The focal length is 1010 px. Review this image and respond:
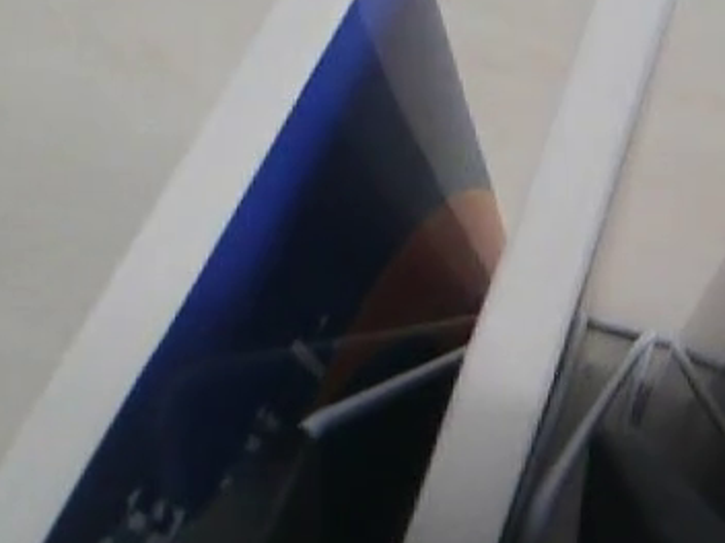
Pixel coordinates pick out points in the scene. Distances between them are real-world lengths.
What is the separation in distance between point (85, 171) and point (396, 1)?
26.6cm

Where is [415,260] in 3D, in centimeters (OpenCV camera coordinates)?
(1.1, -0.2, 20.9)

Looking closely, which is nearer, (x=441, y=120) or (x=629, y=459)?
(x=629, y=459)

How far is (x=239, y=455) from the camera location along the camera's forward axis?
16.3 centimetres

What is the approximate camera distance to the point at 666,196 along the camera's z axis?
1.153 ft

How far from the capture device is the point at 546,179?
5.28 inches

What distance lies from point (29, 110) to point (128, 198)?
0.211 feet

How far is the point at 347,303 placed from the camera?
0.600 feet

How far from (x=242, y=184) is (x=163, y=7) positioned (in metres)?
0.313

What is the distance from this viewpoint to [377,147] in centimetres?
17.6

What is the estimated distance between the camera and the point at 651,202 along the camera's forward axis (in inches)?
13.84

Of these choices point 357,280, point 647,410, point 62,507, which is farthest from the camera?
point 647,410

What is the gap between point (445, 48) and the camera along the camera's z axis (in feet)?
0.645

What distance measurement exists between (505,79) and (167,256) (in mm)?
266

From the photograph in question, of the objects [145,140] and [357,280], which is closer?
[357,280]

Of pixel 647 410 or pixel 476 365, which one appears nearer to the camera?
pixel 476 365

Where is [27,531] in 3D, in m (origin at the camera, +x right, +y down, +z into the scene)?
(-0.039, 0.031, 0.126)

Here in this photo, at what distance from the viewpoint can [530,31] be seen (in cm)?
39.0

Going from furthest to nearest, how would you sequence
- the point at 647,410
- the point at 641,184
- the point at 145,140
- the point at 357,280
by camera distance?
the point at 145,140, the point at 641,184, the point at 647,410, the point at 357,280

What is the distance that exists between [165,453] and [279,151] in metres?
0.045

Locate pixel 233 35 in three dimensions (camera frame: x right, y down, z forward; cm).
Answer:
(-5.2, -9.6, 41.9)

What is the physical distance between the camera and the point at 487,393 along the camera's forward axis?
0.406 ft

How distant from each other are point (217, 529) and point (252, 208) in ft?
0.202
